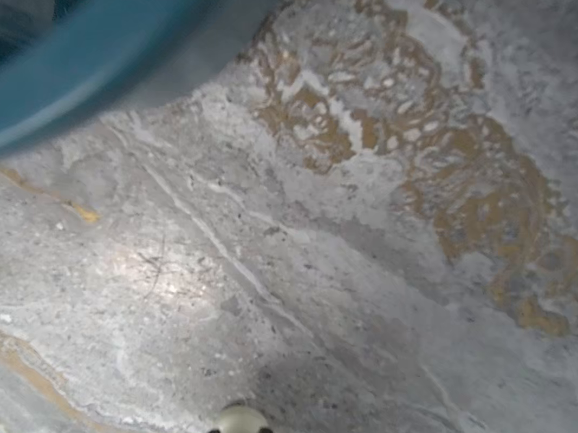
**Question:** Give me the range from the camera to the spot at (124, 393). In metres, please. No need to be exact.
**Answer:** 0.11

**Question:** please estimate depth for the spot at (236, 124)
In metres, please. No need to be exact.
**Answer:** 0.09

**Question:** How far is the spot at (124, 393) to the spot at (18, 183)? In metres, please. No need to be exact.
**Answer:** 0.07

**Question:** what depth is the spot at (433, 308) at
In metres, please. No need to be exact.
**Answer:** 0.10

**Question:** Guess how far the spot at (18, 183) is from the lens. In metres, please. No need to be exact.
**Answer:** 0.10

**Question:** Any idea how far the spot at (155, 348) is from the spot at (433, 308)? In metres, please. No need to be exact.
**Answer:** 0.08

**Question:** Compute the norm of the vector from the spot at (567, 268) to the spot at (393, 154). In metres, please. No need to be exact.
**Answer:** 0.05

